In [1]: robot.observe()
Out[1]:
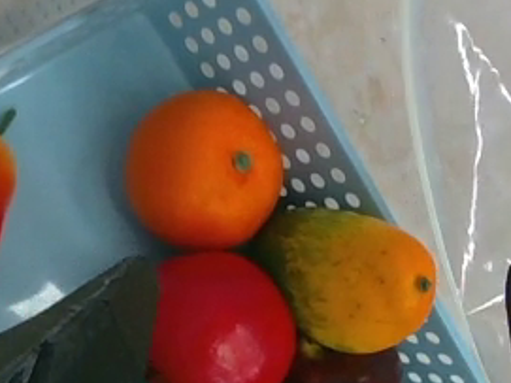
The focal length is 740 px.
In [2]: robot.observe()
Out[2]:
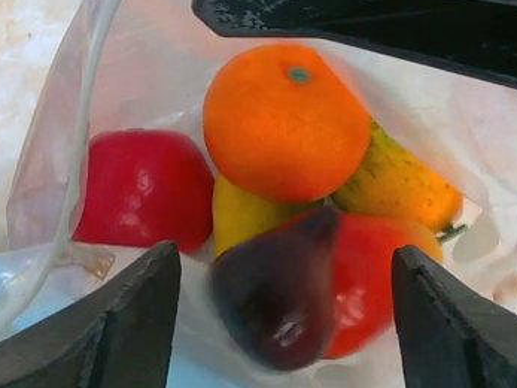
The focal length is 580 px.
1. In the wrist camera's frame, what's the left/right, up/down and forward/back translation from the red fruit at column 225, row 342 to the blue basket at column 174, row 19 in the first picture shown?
Left 3.5 centimetres, up 14.9 centimetres, forward 6.4 centimetres.
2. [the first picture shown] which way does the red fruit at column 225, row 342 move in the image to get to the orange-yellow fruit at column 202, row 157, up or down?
Up.
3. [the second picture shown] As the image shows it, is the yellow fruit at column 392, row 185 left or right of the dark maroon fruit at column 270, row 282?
Right.
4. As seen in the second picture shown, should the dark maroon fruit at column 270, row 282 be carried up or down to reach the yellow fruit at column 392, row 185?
Up.
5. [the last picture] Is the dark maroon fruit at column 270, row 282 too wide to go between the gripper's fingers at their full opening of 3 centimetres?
Yes.
